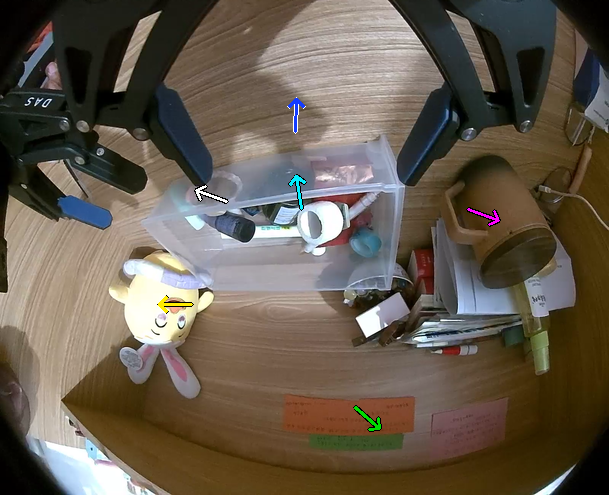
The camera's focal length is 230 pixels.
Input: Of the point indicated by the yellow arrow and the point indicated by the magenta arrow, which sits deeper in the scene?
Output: The point indicated by the yellow arrow
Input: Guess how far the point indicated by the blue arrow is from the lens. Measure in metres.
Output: Around 0.173 metres
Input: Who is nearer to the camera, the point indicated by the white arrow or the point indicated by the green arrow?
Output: The point indicated by the white arrow
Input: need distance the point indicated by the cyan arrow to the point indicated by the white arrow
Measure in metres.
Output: Around 0.111 metres
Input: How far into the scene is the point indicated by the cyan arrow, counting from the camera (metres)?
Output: Around 0.185 metres
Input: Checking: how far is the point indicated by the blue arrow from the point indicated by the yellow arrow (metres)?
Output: Around 0.361 metres
